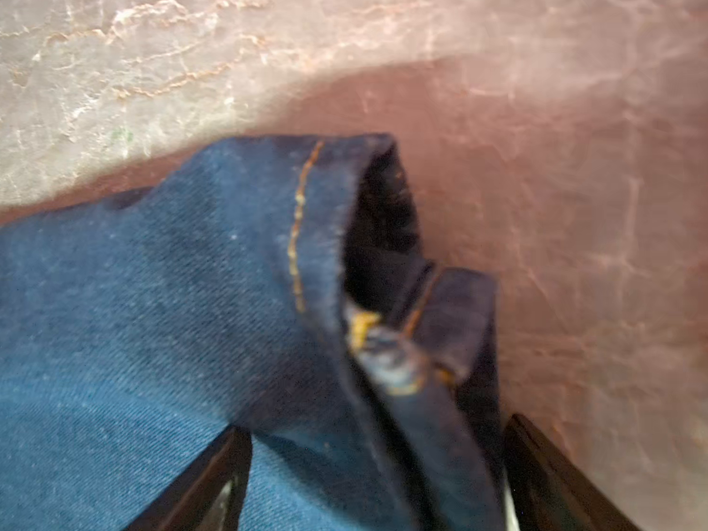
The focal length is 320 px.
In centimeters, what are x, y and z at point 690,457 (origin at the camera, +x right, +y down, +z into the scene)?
(8.9, 4.8, 8.2)

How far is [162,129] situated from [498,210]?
13.4 cm

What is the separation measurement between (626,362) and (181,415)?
0.135 metres

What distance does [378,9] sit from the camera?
0.339 ft

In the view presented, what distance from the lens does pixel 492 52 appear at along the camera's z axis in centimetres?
9.3

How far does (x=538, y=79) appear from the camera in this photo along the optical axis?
0.089 meters

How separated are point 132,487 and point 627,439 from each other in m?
0.162

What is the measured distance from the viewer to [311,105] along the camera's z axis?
11.3 centimetres

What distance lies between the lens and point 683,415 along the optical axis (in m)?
0.082

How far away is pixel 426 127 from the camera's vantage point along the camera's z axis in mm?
100

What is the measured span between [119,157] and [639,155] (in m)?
0.189

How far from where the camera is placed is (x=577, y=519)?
62 mm

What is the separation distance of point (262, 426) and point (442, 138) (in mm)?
100

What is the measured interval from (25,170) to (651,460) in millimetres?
268

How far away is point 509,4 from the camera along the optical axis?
90 millimetres

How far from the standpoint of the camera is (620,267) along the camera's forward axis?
8.5cm

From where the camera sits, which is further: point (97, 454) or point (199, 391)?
point (97, 454)

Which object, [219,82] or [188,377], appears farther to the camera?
[219,82]

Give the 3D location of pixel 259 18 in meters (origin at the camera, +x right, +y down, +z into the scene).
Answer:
(-0.035, -0.086, 0.118)

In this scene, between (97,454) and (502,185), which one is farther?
(97,454)

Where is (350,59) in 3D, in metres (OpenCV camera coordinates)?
(-0.001, -0.066, 0.107)
